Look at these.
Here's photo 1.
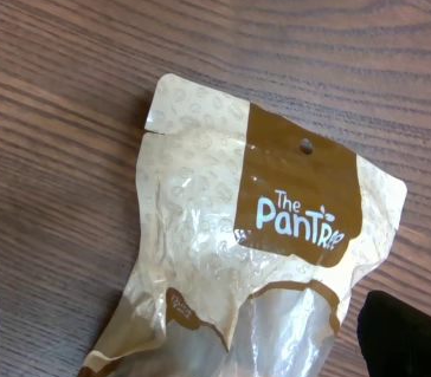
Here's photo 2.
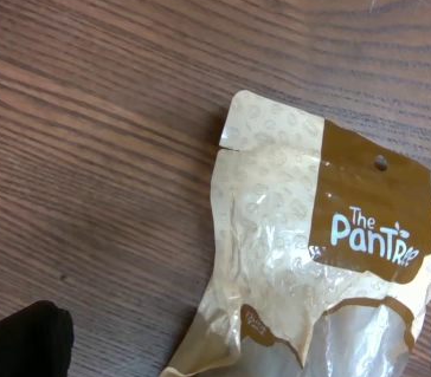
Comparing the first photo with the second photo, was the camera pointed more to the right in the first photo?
yes
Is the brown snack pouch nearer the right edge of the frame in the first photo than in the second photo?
no
